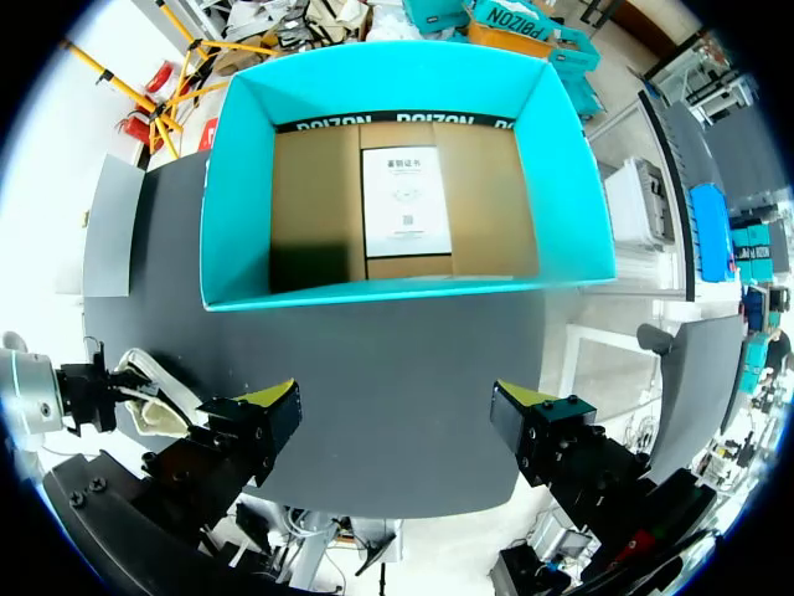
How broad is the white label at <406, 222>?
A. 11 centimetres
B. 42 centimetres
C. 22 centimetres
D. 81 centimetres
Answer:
A
